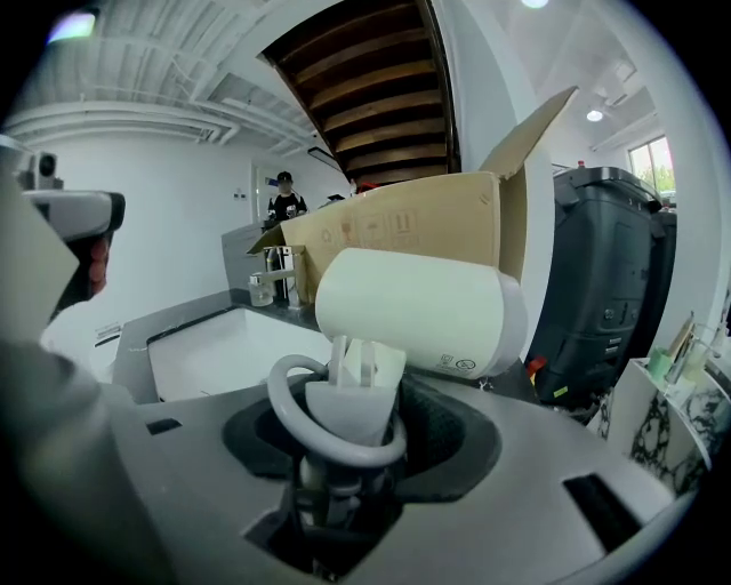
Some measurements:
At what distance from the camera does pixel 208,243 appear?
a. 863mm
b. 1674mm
b
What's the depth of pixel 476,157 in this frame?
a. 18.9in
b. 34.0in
b
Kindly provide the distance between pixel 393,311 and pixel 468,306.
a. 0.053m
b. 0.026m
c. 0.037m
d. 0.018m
c
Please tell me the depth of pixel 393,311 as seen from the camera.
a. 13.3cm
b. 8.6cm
b
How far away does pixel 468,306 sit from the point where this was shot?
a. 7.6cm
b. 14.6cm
a
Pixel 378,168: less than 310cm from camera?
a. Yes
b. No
a
